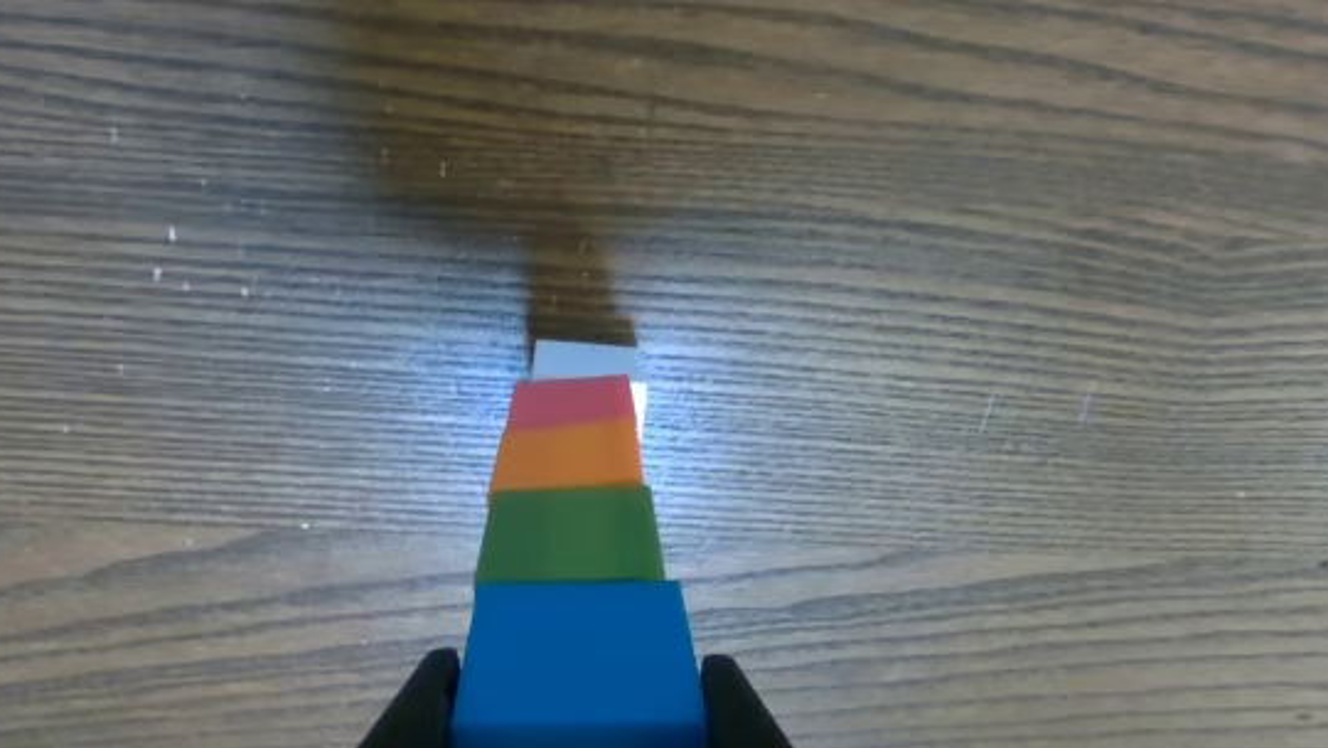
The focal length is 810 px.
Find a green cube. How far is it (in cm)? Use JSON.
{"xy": [564, 532], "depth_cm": 11.2}
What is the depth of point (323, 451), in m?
0.211
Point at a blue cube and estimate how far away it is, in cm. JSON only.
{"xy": [581, 700], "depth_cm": 8.1}
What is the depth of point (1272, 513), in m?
0.227
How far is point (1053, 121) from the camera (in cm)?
18.2
